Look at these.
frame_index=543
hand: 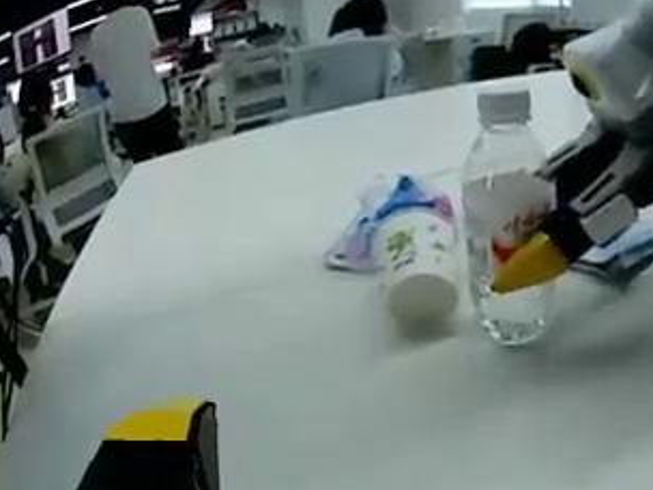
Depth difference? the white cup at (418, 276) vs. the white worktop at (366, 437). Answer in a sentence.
From the viewpoint, the white cup at (418, 276) is farther than the white worktop at (366, 437) by approximately 5.3 centimetres.

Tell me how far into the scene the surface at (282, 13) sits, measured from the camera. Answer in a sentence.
Along the camera's viewing axis, the surface at (282, 13) is 586.3 centimetres out.

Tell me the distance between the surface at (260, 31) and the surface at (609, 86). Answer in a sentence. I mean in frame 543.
The distance from the surface at (260, 31) to the surface at (609, 86) is 637.6 centimetres.

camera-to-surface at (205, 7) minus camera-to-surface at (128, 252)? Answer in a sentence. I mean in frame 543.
Relative to the camera, the surface at (205, 7) is deeper than the surface at (128, 252) by 514.2 centimetres.

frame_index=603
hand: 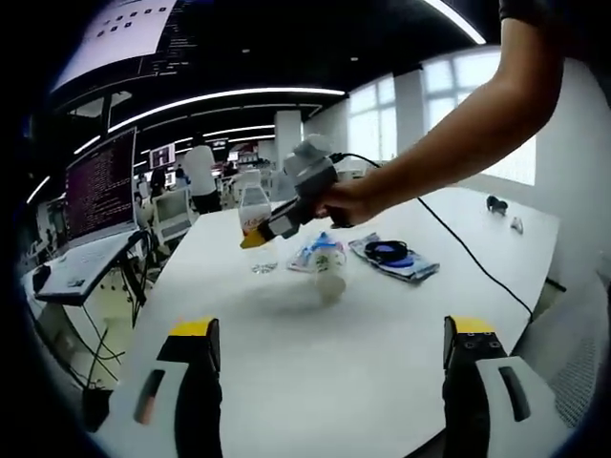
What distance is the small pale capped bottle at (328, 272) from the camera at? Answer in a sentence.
Relative to the camera, the small pale capped bottle at (328, 272) sits at a depth of 33.4 centimetres.

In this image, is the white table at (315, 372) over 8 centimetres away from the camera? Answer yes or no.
Yes.

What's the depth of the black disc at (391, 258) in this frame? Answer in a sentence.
Seen from the camera, the black disc at (391, 258) lies at a depth of 43.6 centimetres.

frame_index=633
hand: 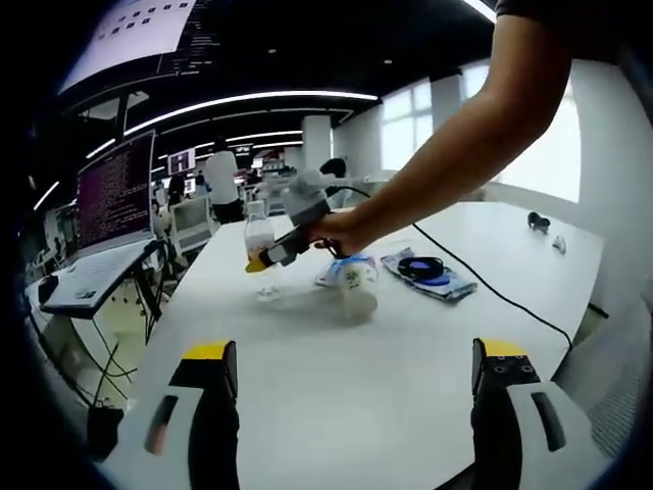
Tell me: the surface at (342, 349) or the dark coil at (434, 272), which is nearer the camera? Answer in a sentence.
Measured from the camera, the closer of the surface at (342, 349) and the dark coil at (434, 272) is the surface at (342, 349).

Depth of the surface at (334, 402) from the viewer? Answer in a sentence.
In camera coordinates, the surface at (334, 402) has a depth of 20.0 centimetres.

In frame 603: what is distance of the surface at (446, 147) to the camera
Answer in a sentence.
The surface at (446, 147) appears at a camera distance of 19.5 centimetres.

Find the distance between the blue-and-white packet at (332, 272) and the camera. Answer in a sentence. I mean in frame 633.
The distance from the camera to the blue-and-white packet at (332, 272) comes out to 46.2 centimetres.

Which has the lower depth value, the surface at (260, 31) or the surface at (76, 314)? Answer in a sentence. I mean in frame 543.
Out of the surface at (260, 31) and the surface at (76, 314), closest to the camera is the surface at (76, 314).

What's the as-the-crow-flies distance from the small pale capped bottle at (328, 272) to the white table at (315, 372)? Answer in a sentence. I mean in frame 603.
The segment joining the small pale capped bottle at (328, 272) and the white table at (315, 372) has a length of 16.7 centimetres.

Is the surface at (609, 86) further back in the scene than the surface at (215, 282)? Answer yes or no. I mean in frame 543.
No.

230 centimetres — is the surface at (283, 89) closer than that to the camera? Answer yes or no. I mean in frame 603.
No.

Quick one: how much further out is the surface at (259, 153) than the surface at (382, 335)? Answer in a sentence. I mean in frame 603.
Measured from the camera, the surface at (259, 153) sits behind the surface at (382, 335) by 551.5 centimetres.

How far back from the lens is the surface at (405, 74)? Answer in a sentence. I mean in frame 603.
Seen from the camera, the surface at (405, 74) lies at a depth of 241.0 centimetres.

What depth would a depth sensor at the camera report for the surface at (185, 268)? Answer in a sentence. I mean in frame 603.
The camera is separated from the surface at (185, 268) by 44.4 centimetres.

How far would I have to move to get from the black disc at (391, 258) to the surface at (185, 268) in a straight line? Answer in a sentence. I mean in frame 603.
The real-world distance between the black disc at (391, 258) and the surface at (185, 268) is approximately 52.6 centimetres.

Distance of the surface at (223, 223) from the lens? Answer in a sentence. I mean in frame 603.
The z-distance from the camera to the surface at (223, 223) is 79.7 centimetres.

